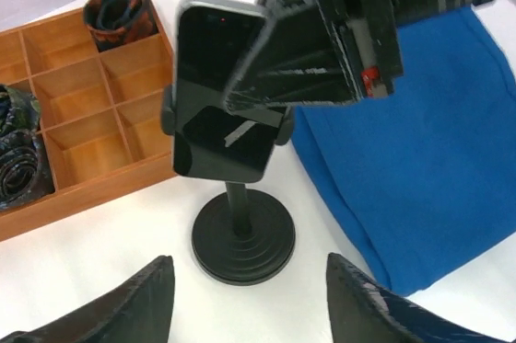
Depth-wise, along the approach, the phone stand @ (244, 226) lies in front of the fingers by 18 cm.
